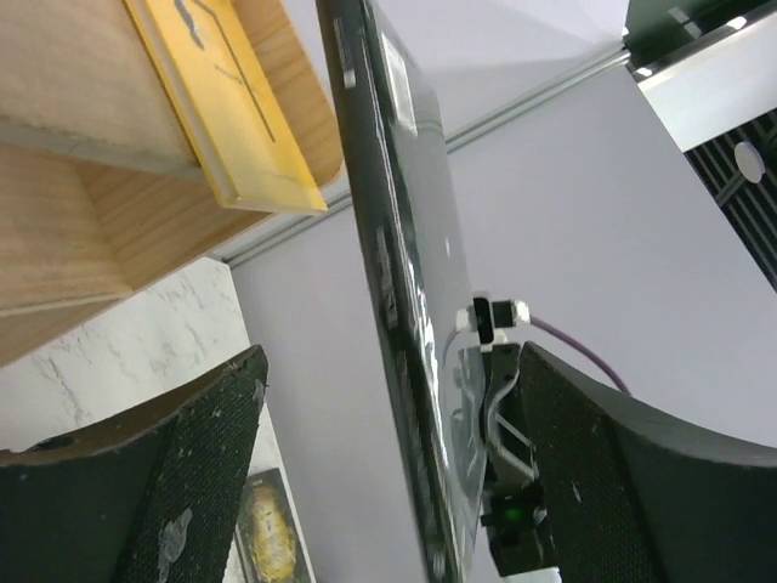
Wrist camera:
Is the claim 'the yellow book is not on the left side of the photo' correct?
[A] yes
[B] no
B
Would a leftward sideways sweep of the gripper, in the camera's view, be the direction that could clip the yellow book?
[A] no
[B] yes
B
